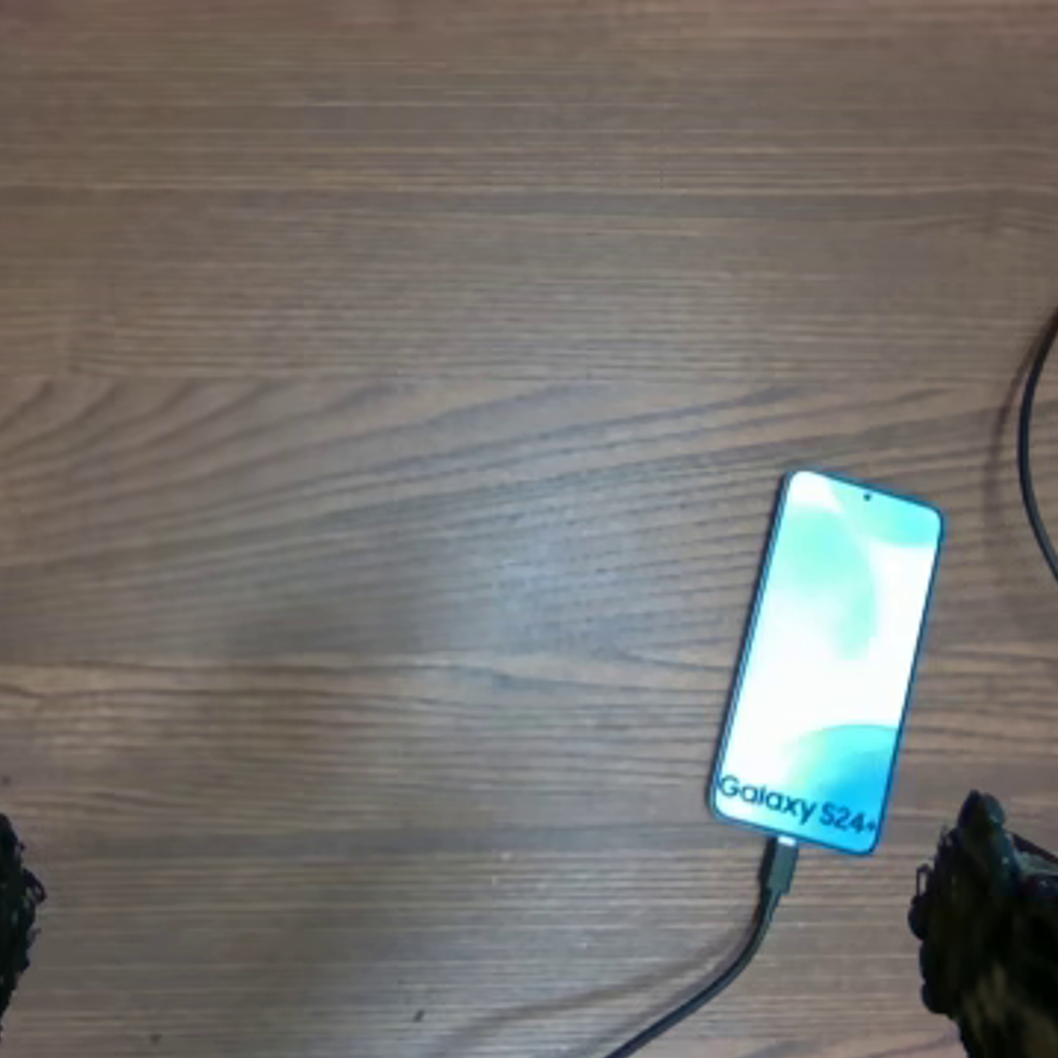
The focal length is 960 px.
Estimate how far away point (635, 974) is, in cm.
39.9
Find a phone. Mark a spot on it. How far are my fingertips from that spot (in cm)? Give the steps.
Where the fingertips would meet: pixel (484, 871), depth ≈ 9.5 cm
Phone: pixel (850, 573), depth ≈ 42.3 cm
Ahead = object depth − fingertip depth = 42.3 − 9.5 = 32.8 cm
Right of the fingertips ≈ 15.8 cm
Down from the fingertips ≈ -1.6 cm
Distance = √(ahead² + right² + down²) = √(32.8² + 15.8² + (-1.6)²) = 36.4 cm
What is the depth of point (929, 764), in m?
0.422
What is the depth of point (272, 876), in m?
0.392
